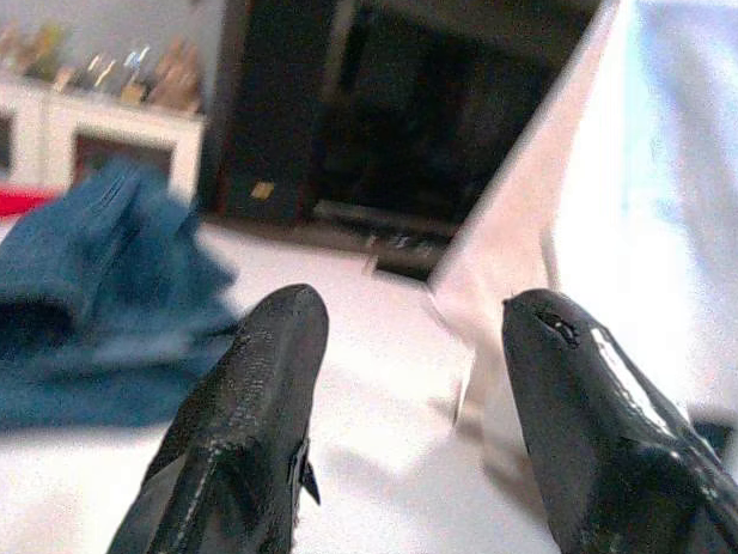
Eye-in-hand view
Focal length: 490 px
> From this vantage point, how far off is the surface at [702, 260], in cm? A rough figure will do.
25
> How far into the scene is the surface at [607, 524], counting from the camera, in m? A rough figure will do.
0.06
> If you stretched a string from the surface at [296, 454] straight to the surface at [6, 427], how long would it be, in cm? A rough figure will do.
28
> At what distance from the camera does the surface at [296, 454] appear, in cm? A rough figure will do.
7
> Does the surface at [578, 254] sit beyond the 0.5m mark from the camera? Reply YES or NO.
NO.
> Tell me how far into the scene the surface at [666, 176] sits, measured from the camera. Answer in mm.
247
